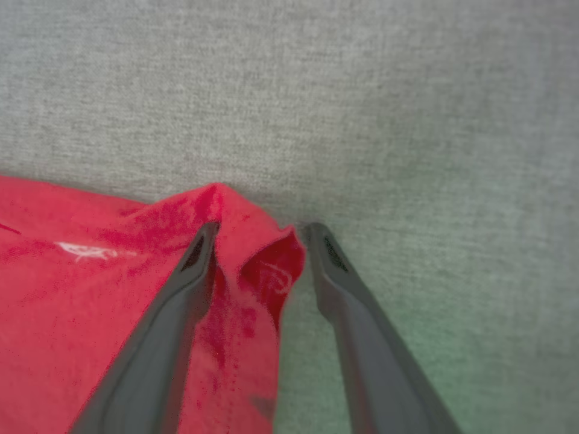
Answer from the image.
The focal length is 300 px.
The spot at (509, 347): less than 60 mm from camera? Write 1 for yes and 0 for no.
0
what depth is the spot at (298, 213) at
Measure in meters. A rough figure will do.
approx. 0.09 m
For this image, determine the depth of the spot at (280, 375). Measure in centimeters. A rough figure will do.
approx. 9 cm
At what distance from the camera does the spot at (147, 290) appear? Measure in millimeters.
approx. 95 mm
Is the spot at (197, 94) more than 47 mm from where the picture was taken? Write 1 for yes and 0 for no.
1
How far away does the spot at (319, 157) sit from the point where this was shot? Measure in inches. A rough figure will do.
approx. 4 in
